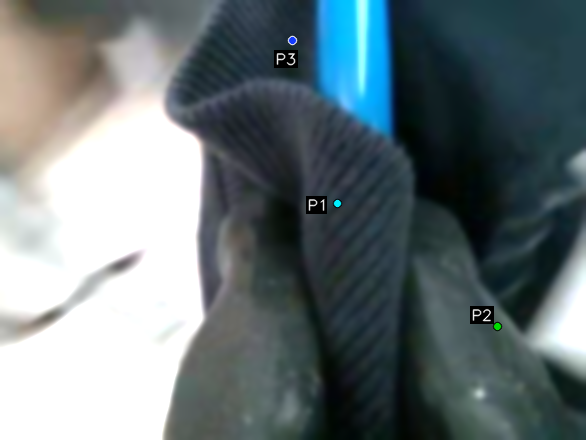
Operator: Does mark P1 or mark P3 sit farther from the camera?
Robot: Mark P3
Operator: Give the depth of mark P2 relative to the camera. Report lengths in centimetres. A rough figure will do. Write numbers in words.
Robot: Six centimetres
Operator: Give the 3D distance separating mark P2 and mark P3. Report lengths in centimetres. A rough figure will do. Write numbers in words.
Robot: Five centimetres
